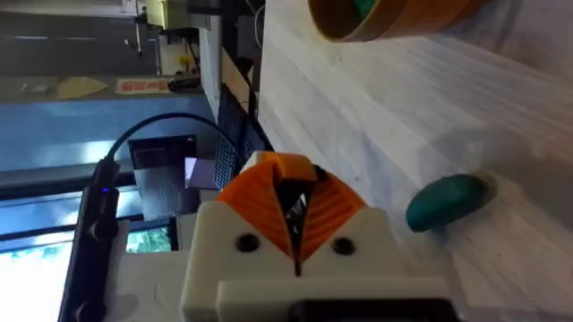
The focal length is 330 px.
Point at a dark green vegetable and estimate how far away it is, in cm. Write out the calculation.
Pixel: (448, 199)
Edge pixels: (438, 180), (457, 219)
Apparent span = sqrt((457 - 438)^2 + (219 - 180)^2) = 43 px
Real span: about 3.4 cm
Depth = focal length * real span / apparent span = 330 * 3.4 / 43 = 26.1 cm
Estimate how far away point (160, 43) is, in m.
5.972
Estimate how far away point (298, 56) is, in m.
0.572
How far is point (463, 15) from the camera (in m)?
0.239
